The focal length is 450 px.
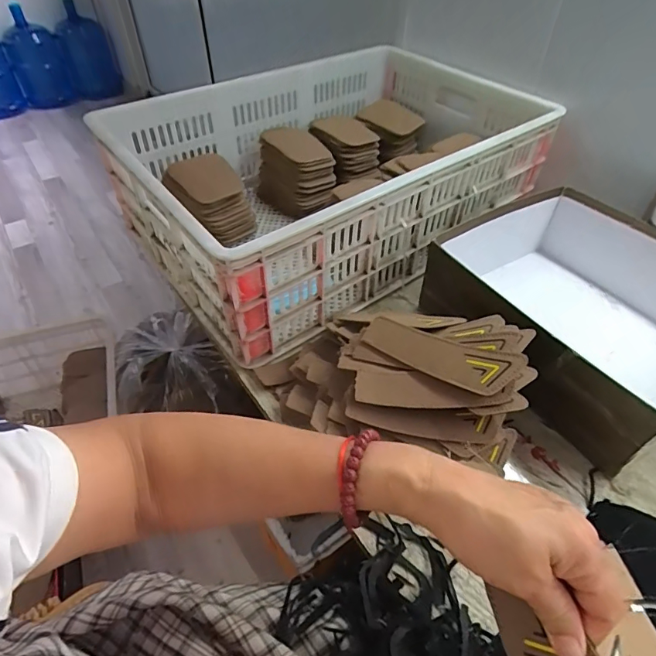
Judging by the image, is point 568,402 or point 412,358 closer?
point 412,358

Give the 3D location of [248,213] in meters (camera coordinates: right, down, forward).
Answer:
(-0.130, -0.188, 0.730)

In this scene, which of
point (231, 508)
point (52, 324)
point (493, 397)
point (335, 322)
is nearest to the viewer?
point (231, 508)

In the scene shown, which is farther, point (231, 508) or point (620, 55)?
point (620, 55)

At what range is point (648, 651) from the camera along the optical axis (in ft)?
1.190

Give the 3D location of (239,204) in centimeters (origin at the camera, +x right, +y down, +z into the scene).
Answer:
(-14.2, -19.8, 71.4)

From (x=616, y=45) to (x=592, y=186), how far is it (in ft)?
0.706

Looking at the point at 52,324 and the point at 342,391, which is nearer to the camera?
the point at 342,391

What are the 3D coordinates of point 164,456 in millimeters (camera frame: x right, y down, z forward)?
(-108, 85, 294)

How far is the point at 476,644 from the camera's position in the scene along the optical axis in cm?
35.6

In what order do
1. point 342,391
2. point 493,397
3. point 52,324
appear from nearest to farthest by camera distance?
point 493,397 < point 342,391 < point 52,324

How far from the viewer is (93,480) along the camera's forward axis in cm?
25.4

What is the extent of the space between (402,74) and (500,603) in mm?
937

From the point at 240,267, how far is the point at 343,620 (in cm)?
34.3

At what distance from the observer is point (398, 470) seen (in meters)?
0.252

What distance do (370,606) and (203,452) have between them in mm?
221

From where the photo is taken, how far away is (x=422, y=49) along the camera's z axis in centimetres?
94.5

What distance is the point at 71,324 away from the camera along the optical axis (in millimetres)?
1185

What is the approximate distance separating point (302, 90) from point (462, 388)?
698 millimetres

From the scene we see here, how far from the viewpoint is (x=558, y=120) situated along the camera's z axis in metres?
0.700

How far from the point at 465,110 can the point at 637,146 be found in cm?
28.9

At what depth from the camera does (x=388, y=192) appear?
529mm

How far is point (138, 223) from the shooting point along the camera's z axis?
28.06 inches
